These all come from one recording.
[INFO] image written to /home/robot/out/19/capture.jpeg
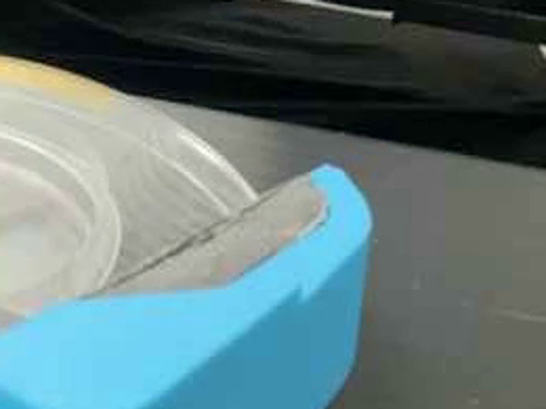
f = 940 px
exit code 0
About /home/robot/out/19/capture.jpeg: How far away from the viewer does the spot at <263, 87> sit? 84.9 cm
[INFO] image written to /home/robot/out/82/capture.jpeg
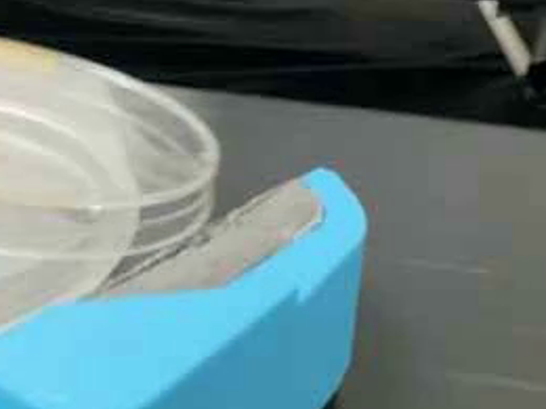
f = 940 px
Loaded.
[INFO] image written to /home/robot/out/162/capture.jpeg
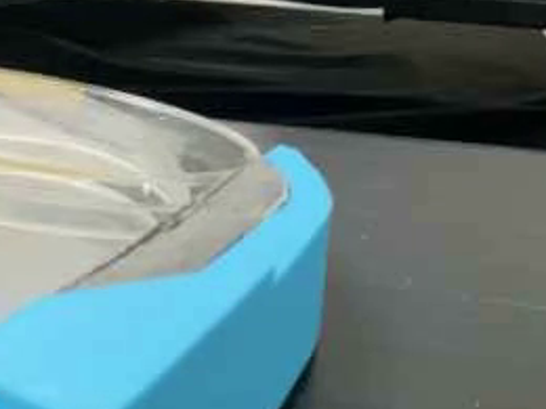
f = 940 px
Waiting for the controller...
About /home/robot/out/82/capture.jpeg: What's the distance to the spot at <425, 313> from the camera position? 18.5 cm
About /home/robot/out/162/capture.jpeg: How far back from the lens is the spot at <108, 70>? 86.8 cm
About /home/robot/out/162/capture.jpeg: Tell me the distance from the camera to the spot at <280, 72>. 90.2 cm
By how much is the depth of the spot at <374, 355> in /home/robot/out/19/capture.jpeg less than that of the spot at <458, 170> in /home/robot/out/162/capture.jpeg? 5.1 cm
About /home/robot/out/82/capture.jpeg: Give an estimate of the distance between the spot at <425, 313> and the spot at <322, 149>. 6.8 cm
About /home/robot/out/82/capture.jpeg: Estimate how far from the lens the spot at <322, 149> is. 24.1 cm
